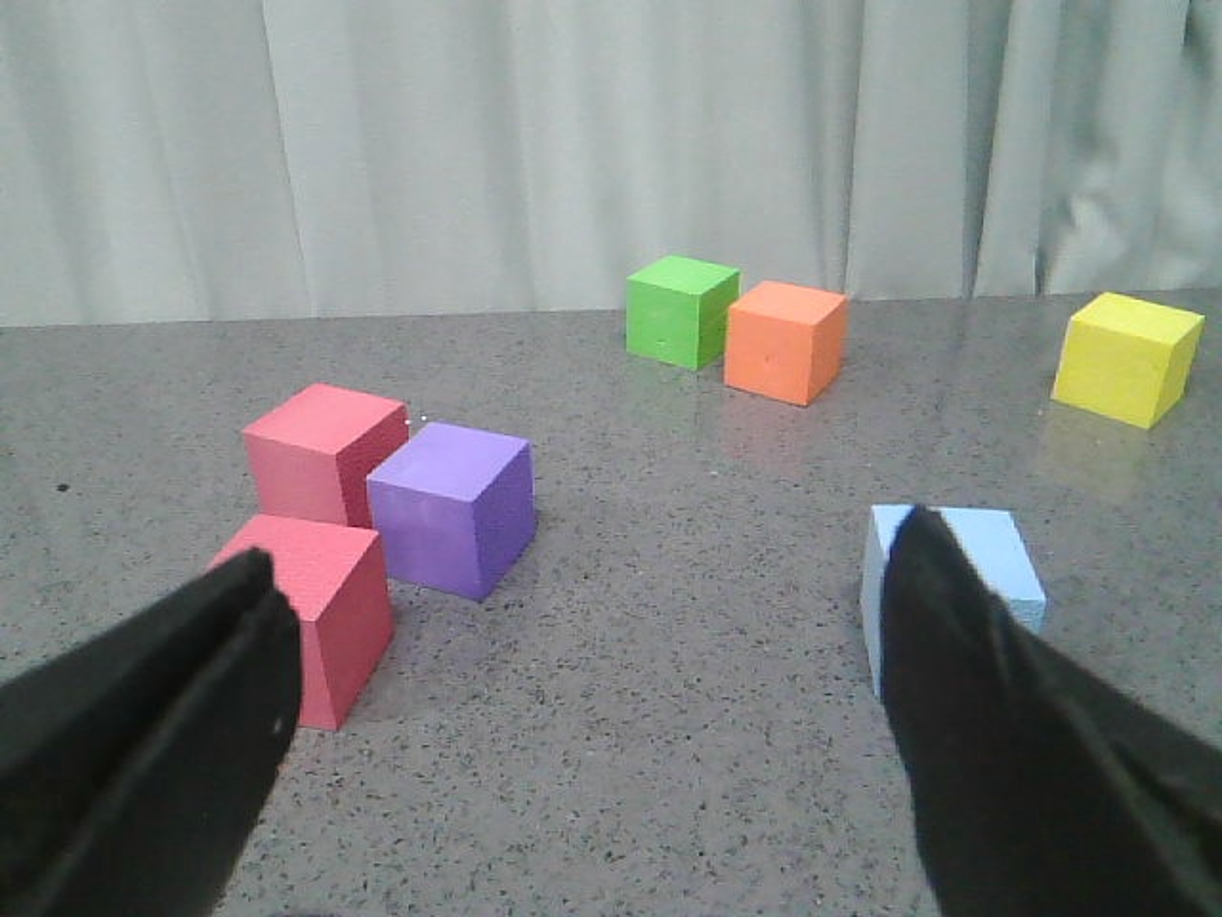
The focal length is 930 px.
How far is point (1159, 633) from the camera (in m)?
0.436
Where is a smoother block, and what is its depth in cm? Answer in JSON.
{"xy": [787, 333], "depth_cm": 61.3}
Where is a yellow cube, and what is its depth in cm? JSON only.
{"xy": [1131, 348], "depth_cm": 58.4}
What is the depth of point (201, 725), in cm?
7.9
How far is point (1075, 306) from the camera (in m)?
0.771
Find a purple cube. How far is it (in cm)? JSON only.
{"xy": [451, 497], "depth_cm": 43.7}
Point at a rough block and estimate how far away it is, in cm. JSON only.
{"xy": [329, 568], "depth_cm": 39.3}
